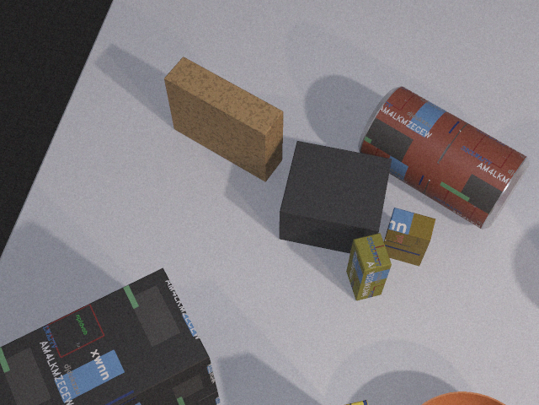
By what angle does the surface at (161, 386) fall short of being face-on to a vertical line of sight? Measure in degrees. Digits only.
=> 89
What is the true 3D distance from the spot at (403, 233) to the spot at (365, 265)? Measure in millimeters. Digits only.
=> 46
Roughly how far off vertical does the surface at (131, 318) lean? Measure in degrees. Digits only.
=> 90
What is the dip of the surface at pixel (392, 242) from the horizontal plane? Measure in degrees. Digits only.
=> 90
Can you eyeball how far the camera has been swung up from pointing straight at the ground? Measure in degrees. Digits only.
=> 27
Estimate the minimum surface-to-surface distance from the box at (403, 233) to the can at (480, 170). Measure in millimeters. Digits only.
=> 26
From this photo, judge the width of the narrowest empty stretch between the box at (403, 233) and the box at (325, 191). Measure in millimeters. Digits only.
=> 6
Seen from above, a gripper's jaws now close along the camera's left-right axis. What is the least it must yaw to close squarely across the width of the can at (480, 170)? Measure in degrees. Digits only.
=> 54
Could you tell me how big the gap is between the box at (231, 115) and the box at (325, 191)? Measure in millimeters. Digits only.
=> 15
